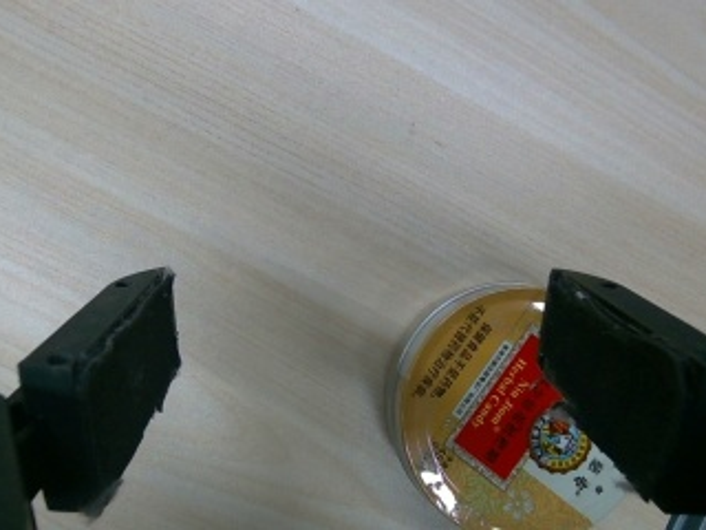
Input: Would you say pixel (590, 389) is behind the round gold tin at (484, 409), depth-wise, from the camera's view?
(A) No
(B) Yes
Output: (A) No
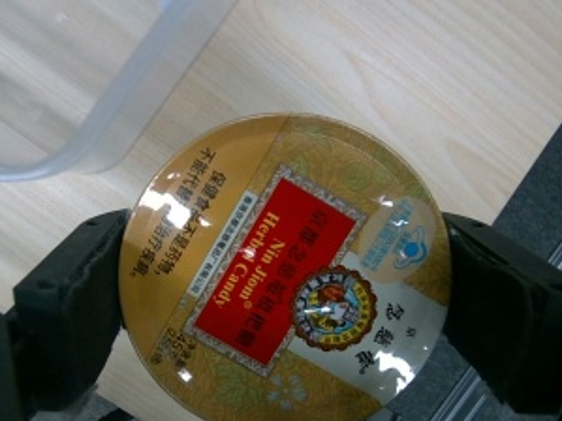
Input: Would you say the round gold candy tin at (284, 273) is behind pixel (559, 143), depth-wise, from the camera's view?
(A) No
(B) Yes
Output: (A) No
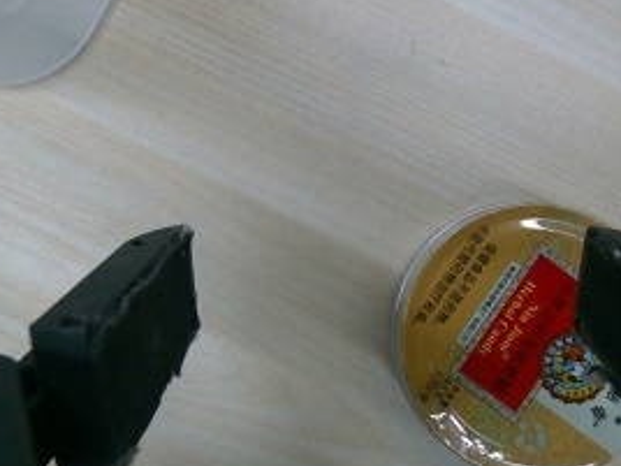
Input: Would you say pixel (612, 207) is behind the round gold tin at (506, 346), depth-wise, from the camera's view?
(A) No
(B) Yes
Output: (B) Yes
